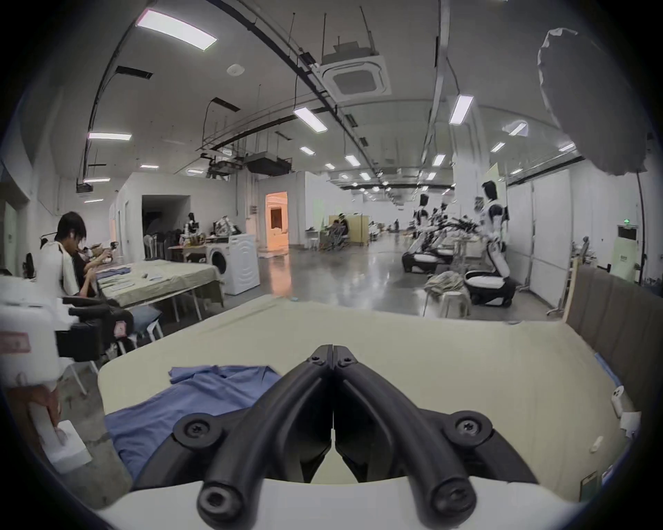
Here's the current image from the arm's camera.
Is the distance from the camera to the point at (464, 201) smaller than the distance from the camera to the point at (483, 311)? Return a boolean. False
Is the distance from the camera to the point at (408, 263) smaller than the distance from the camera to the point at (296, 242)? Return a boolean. True
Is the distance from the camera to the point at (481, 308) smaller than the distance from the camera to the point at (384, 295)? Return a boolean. True
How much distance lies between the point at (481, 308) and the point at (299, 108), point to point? Approximately 15 feet.
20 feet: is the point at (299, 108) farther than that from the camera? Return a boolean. False
